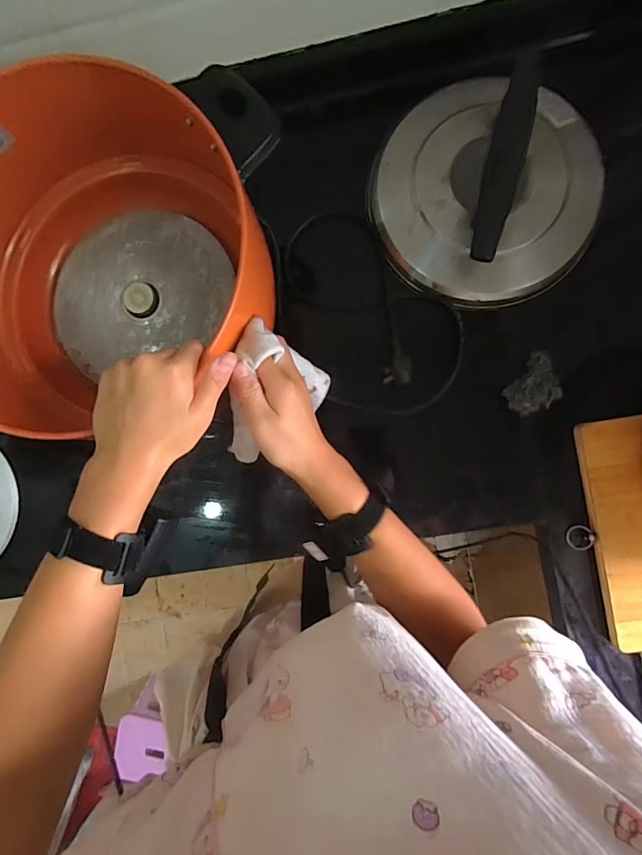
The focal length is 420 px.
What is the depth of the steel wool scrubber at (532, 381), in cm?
52.2
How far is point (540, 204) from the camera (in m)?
0.454
